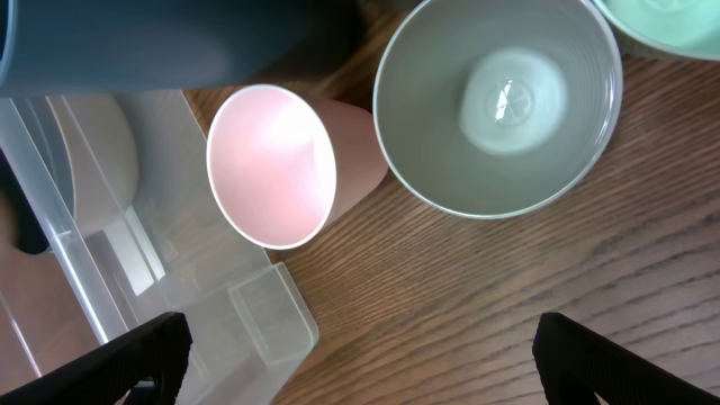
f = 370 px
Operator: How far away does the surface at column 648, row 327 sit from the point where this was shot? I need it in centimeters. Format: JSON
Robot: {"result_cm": 18.0}
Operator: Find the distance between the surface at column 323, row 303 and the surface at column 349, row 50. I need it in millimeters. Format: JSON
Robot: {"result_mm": 180}
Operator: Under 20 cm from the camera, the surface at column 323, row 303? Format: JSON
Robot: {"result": false}
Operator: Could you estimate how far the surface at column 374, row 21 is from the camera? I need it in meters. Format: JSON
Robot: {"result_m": 0.211}
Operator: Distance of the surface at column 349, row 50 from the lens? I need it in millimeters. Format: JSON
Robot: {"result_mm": 219}
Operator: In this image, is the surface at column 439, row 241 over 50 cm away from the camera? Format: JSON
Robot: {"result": false}
